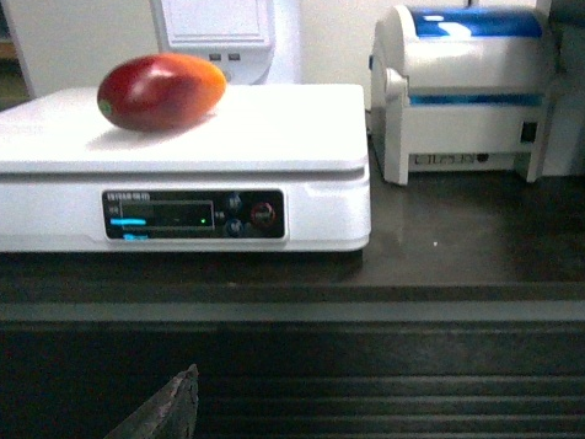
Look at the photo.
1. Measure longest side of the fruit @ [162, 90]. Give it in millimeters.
about 104 mm
